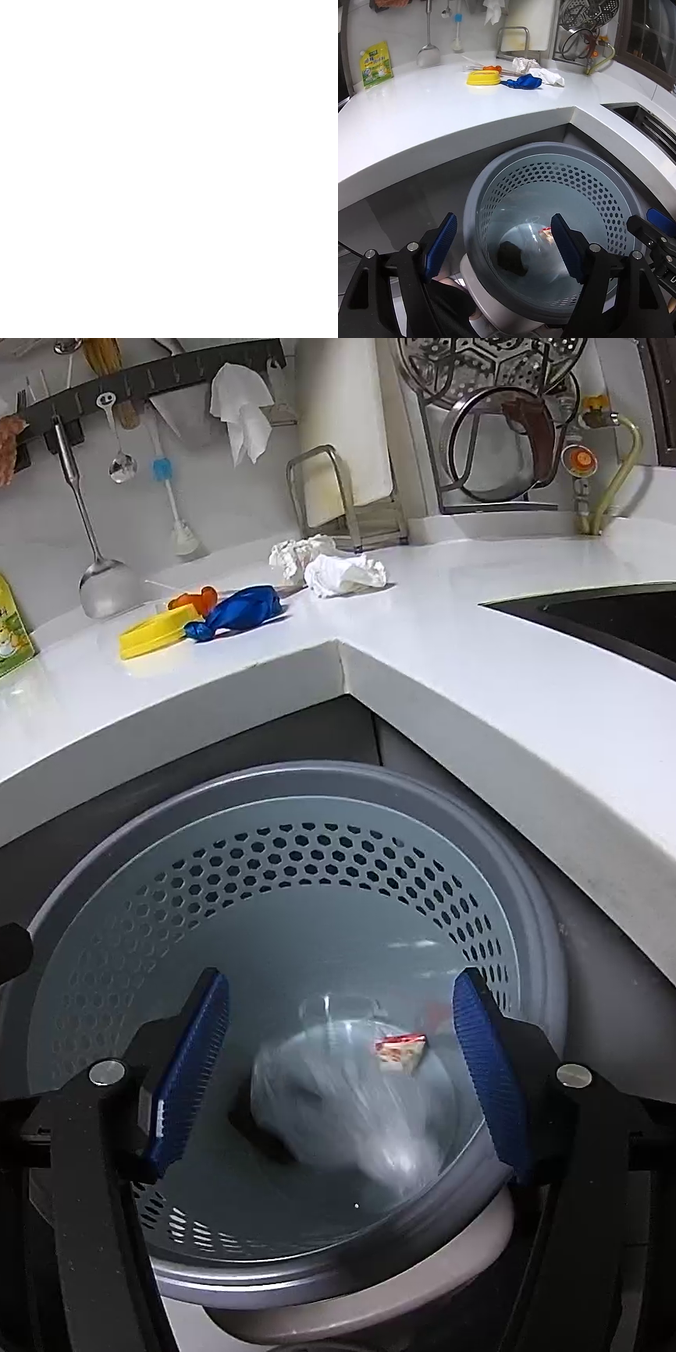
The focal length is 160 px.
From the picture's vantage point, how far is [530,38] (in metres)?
0.448

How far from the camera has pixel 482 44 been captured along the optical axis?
57.3cm

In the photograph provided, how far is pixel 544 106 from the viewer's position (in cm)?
22.5

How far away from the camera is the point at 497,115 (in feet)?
0.625

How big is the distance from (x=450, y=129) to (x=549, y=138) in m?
0.194

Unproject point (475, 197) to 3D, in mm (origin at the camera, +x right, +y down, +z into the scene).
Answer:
(-37, 33, 183)

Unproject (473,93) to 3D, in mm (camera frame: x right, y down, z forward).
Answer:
(-56, -128, 245)

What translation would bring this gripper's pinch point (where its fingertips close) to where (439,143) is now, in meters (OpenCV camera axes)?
(-0.069, -0.067, 0.026)

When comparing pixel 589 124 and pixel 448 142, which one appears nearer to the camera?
pixel 448 142

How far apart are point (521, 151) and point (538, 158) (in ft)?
0.138

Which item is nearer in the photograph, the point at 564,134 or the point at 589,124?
the point at 589,124

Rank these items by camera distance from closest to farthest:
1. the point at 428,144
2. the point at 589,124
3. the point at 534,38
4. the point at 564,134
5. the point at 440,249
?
the point at 440,249 → the point at 428,144 → the point at 589,124 → the point at 564,134 → the point at 534,38

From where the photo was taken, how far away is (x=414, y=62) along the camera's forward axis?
457 mm

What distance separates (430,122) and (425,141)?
40 mm

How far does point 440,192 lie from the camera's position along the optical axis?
216 millimetres

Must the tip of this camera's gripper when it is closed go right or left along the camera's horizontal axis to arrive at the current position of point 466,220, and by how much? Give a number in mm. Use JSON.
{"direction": "left", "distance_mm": 43}

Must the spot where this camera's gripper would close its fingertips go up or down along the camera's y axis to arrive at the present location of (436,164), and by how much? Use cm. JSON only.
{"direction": "up", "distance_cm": 4.5}

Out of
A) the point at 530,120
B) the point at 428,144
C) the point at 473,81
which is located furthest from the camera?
the point at 473,81

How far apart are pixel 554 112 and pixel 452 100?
0.159 meters

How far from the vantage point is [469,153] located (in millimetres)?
203

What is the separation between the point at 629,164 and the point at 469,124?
0.242 metres

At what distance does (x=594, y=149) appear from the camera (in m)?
0.268

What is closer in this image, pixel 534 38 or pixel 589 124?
pixel 589 124

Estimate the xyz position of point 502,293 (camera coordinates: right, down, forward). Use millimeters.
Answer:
(-4, 115, 116)

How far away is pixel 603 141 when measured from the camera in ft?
0.758

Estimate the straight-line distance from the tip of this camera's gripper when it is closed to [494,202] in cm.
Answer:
12.7

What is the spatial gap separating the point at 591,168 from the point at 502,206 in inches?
7.10
